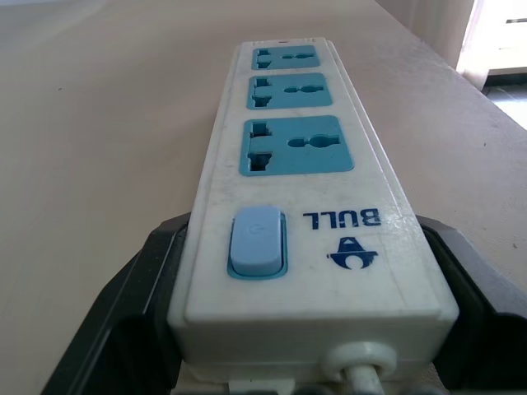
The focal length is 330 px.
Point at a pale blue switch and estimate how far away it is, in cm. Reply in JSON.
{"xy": [255, 253], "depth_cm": 6.6}
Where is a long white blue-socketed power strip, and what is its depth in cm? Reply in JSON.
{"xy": [311, 281], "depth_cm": 6.4}
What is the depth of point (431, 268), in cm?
6.5
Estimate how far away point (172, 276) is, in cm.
6.8
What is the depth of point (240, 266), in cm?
6.5
